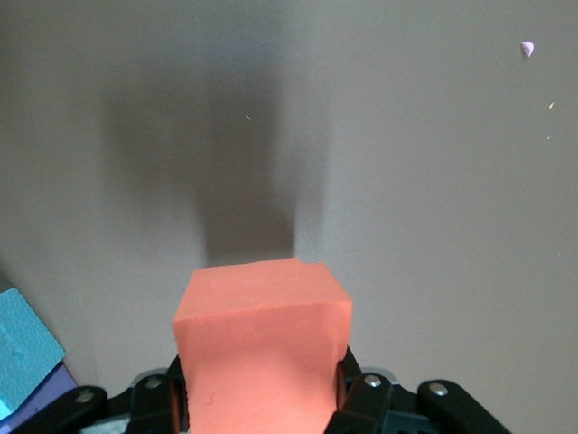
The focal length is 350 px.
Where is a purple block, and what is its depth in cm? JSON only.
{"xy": [59, 382], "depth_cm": 23.3}
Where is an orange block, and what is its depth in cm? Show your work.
Pixel: (262, 327)
Opposite edges: (177, 346), (347, 346)
Apparent size = 347 - 177 = 170 px
Physical size ≈ 6.0 cm
Depth = focal length · physical size / apparent size = 350 · 6.0 / 170 = 12.4 cm
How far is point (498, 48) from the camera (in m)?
0.242
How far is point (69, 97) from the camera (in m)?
0.213
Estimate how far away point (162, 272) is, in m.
0.242
